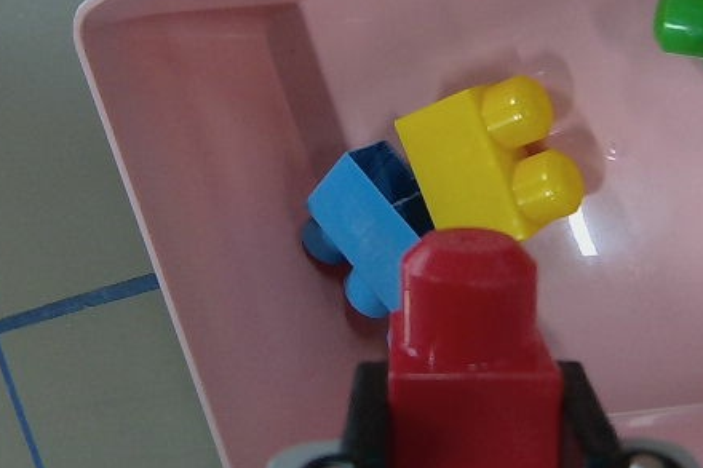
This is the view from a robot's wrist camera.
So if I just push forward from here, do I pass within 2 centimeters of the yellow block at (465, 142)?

no

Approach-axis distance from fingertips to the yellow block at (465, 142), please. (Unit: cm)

13.7 centimeters or so.

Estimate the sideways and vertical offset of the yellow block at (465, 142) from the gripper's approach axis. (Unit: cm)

It's 0.8 centimeters to the right and 4.1 centimeters up.

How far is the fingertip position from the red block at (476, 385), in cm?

About 2.9 centimeters.

